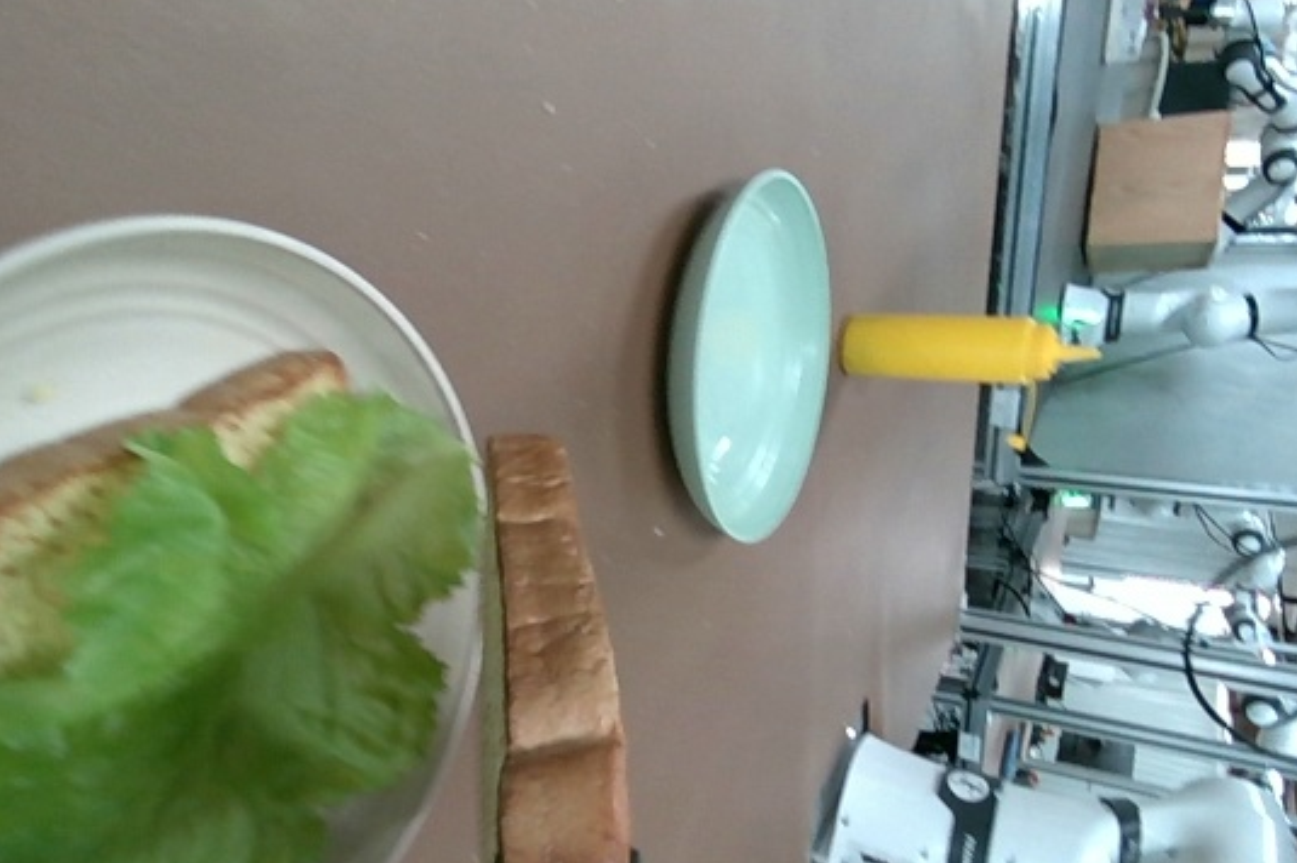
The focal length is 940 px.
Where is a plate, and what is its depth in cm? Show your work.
Position in the image: (752, 306)
Endpoints: (732, 535), (767, 171)
Span in pixels = √((767 - 732)² + (535 - 171)²) = 366 px
Actual span ≈ 19.7 cm
Distance = focal length · actual span / span in pixels = 940 · 19.7 / 366 = 50.6 cm
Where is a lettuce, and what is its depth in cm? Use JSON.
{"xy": [107, 813], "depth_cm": 19.9}
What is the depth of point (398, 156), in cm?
29.4
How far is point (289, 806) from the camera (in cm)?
24.1
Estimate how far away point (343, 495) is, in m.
0.247
